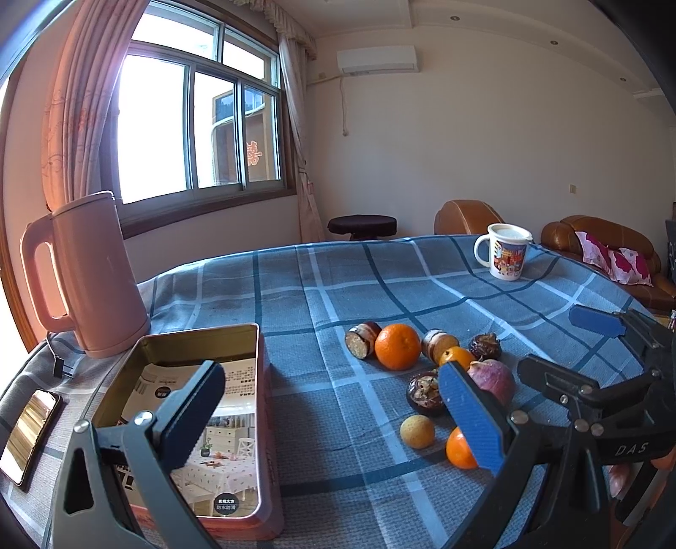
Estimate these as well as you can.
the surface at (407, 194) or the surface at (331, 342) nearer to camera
surface at (331, 342)
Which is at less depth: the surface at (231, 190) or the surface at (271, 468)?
surface at (271, 468)
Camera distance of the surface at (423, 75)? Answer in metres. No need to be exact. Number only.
1.8
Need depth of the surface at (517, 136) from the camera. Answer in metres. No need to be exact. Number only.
1.7
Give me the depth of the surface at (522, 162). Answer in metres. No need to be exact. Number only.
1.8
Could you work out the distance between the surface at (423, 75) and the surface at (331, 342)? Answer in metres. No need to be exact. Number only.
2.8
